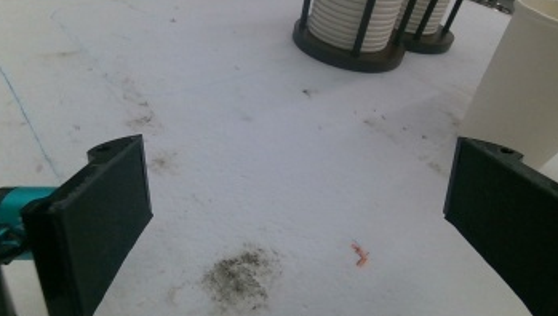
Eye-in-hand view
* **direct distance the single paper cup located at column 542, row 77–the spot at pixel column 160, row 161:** 205 mm
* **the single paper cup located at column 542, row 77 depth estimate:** 186 mm
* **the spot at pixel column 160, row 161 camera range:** 176 mm
